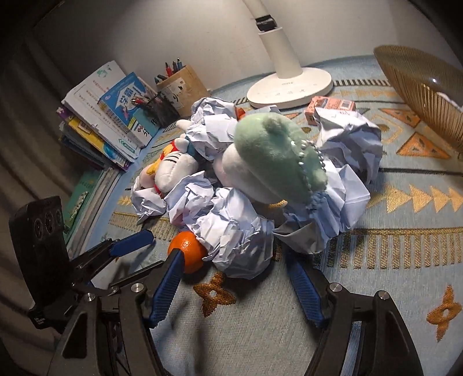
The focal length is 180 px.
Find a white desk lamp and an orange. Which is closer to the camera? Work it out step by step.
White desk lamp: at (290, 88), depth: about 22.2 cm
Orange: at (193, 251), depth: about 13.7 cm
Comparison: 13.7 < 22.2
Answer: orange
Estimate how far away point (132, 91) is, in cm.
37.3
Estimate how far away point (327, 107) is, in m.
0.157
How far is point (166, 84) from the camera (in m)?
0.310
